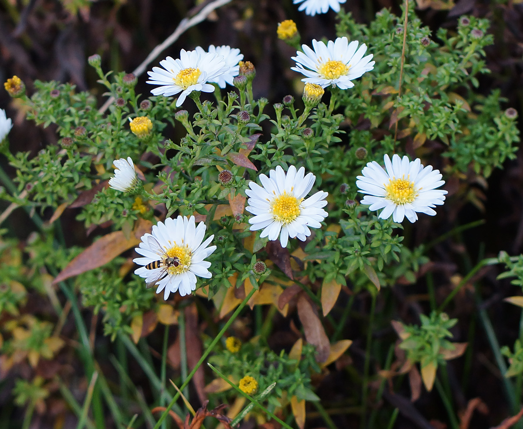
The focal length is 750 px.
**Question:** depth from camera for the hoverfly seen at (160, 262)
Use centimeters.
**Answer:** 20.9

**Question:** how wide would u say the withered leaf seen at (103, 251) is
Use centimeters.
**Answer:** 0.8

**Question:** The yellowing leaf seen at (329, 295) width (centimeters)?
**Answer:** 0.5

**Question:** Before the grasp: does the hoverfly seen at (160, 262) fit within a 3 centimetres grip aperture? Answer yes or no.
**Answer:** Yes.

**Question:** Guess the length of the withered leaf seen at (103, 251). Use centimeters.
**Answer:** 3.8

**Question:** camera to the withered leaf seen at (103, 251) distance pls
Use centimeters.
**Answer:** 24.6

